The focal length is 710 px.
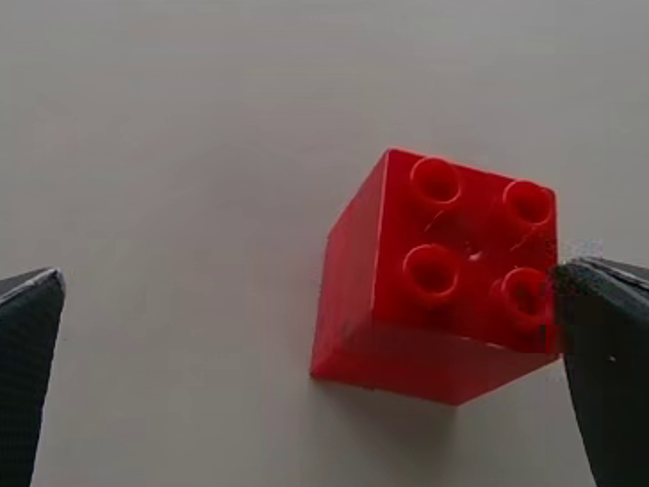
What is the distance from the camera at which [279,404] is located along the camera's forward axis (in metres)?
0.130

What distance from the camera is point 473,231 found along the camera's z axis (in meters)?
0.112

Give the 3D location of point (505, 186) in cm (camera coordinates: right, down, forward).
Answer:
(2.8, -0.9, 11.4)

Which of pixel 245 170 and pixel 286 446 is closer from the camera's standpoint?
pixel 286 446

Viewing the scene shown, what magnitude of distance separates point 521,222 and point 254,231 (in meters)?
0.054

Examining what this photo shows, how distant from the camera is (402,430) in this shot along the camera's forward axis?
134mm

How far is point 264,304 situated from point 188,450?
3.1cm

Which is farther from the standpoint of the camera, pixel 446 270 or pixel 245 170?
pixel 245 170

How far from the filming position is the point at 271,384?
131 mm

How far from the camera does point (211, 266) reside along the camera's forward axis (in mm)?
137

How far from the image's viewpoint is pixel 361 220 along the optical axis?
0.409ft

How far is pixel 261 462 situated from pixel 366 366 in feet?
0.083

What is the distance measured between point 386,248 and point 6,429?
61mm

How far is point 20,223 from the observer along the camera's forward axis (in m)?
0.130

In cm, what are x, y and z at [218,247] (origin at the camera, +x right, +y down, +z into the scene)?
(-2.1, 0.1, 13.9)

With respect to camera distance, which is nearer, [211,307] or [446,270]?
[446,270]

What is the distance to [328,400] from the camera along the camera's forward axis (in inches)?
5.23

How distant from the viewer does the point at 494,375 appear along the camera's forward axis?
0.401 ft

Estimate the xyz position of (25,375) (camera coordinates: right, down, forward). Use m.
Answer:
(-0.036, 0.016, 0.082)

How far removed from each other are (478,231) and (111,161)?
0.247ft

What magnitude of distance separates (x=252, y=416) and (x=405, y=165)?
0.053m
